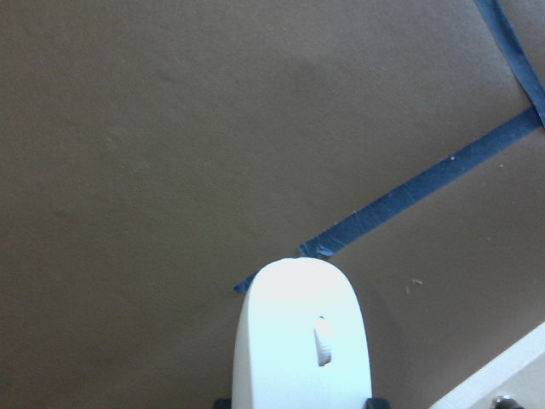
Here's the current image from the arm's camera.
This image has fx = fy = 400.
- distance from camera to the spot at (225, 20): 16.4 cm.
- distance the spot at (472, 30) to the spot at (97, 237): 18.4 cm.
- distance camera to the spot at (97, 237): 15.3 cm.
- closer to viewer the spot at (472, 30) vs the spot at (48, 146): The spot at (48, 146).
